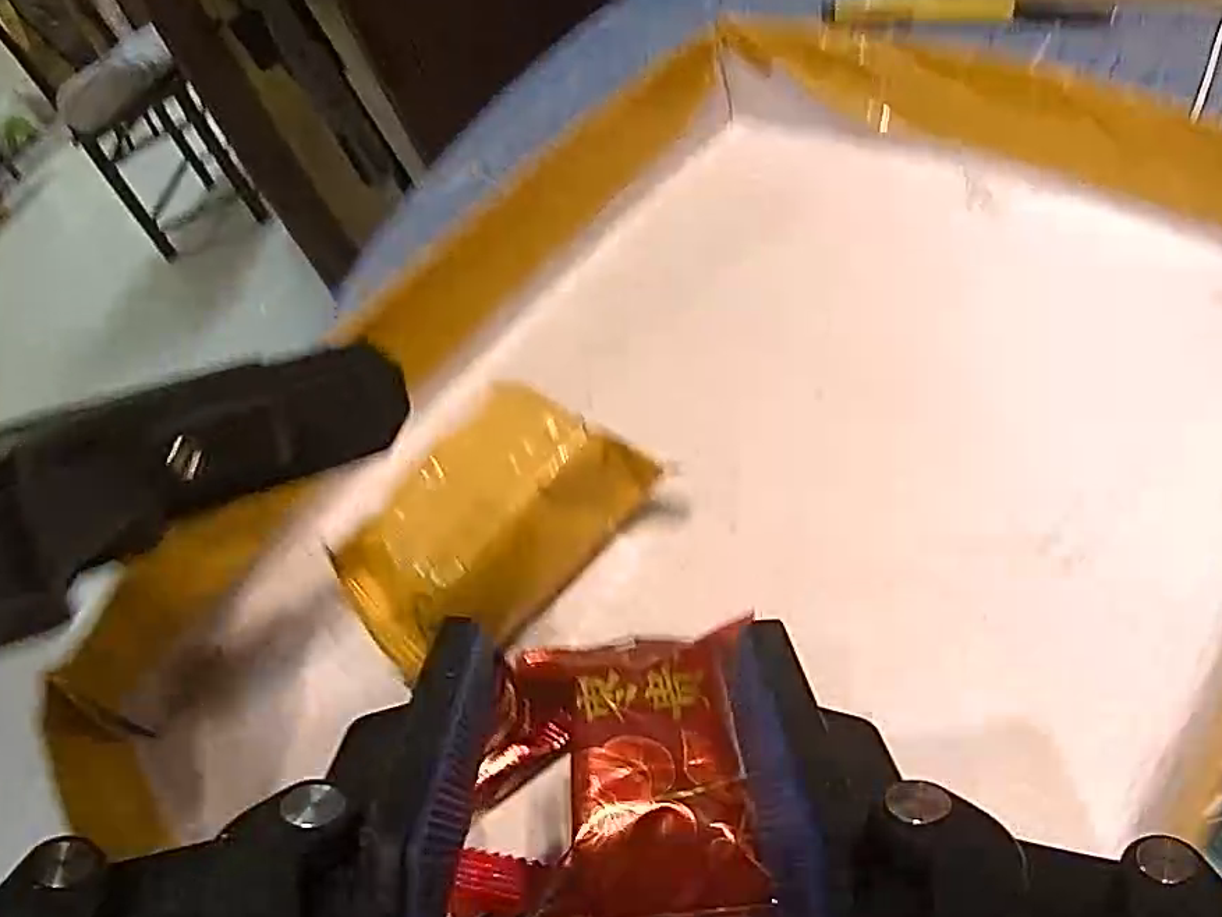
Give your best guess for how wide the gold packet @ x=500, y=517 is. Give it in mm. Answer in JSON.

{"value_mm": 46}

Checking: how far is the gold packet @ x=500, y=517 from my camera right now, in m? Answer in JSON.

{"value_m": 0.188}

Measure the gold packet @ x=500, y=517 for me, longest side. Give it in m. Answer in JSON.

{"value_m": 0.070}

